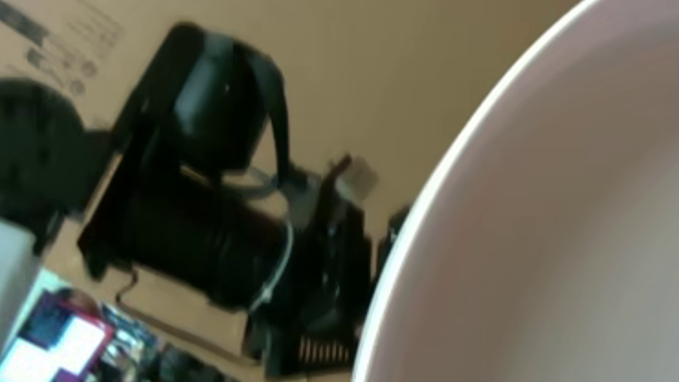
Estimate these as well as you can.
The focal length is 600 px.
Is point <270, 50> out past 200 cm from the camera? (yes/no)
no
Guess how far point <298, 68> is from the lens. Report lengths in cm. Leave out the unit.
72.3
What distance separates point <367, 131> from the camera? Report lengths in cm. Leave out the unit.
75.4
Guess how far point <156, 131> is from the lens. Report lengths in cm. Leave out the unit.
30.8
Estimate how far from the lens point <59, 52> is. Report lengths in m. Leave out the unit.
0.679
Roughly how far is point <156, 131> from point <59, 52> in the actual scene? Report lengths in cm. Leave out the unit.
44.9
